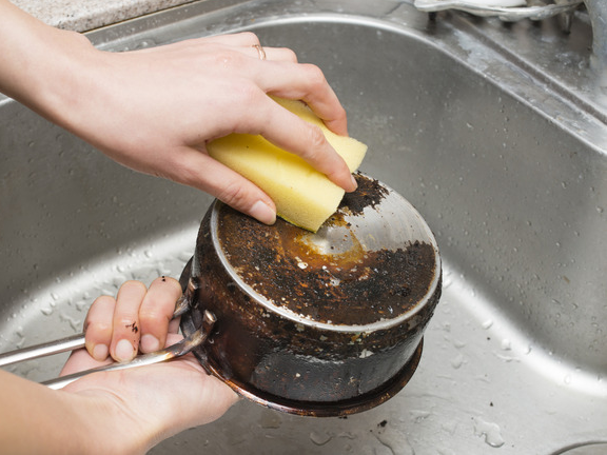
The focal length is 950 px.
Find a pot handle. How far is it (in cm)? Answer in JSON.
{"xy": [116, 366], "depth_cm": 57.1}
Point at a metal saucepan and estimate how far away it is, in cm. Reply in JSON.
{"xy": [305, 304], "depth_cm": 51.9}
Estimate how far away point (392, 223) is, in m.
0.575
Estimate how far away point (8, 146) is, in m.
0.722
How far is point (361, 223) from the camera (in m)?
0.574
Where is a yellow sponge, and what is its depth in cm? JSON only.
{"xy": [290, 171], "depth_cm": 56.0}
